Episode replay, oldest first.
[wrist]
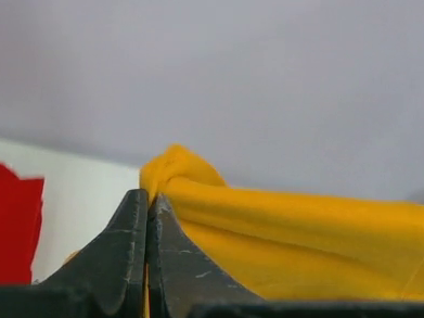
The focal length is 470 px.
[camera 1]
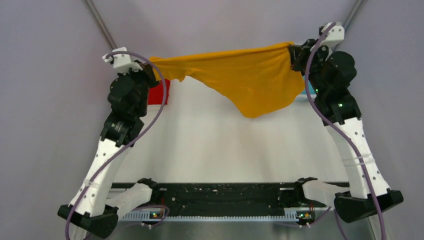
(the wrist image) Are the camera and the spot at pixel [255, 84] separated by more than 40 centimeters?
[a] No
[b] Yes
[b] Yes
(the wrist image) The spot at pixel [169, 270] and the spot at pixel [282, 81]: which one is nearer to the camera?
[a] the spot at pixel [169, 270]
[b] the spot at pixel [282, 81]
[a] the spot at pixel [169, 270]
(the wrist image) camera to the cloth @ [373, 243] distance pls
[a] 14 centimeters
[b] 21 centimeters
[b] 21 centimeters
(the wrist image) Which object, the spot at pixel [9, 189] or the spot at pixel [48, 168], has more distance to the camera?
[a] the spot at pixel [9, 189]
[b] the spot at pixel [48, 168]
[b] the spot at pixel [48, 168]
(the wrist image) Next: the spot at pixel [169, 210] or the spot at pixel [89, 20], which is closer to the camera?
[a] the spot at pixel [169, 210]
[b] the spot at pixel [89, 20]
[a] the spot at pixel [169, 210]
